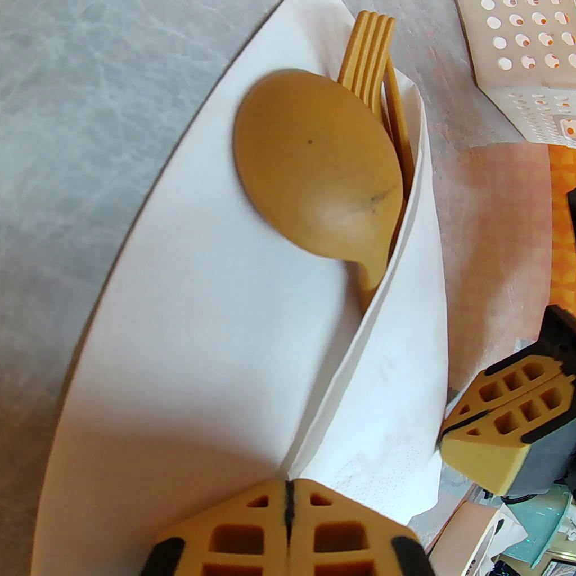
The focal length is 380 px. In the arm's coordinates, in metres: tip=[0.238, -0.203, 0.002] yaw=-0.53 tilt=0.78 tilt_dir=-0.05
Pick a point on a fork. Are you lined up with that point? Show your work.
Fork: pixel (368, 56)
Spot straight below the gripper: (256, 473)
Offset right in the picture ≈ 0.022 m
Offset up in the picture ≈ 0.109 m
Picture right, in the arm's axes = (cos(yaw), sin(yaw)) = (cos(-0.53), sin(-0.53)) = (0.863, -0.506)
Picture up, in the arm's axes = (-sin(yaw), cos(yaw)) = (0.506, 0.863)
Move = offset right * picture right + offset up * picture up = 0.022 * (0.863, -0.506) + 0.109 * (0.506, 0.863) = (0.074, 0.083) m
New position = tip + move = (0.238, -0.203) + (0.074, 0.083) = (0.312, -0.120) m
Distance to move = sqrt(0.074^2 + 0.083^2) = 0.111 m
Lined up (within 0.02 m)? 0.111 >= 0.02, so no
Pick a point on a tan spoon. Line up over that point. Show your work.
Tan spoon: pixel (314, 169)
Spot straight below the gripper: (256, 473)
Offset right in the picture ≈ 0.000 m
Offset up in the picture ≈ 0.074 m
Picture right, in the arm's axes = (cos(yaw), sin(yaw)) = (cos(-0.53), sin(-0.53)) = (0.863, -0.506)
Picture up, in the arm's axes = (-sin(yaw), cos(yaw)) = (0.506, 0.863)
Move = offset right * picture right + offset up * picture up = 0.000 * (0.863, -0.506) + 0.074 * (0.506, 0.863) = (0.037, 0.064) m
New position = tip + move = (0.238, -0.203) + (0.037, 0.064) = (0.275, -0.139) m
Distance to move = sqrt(0.037^2 + 0.064^2) = 0.074 m
Lined up already (within 0.02 m)? 0.074 >= 0.02, so no
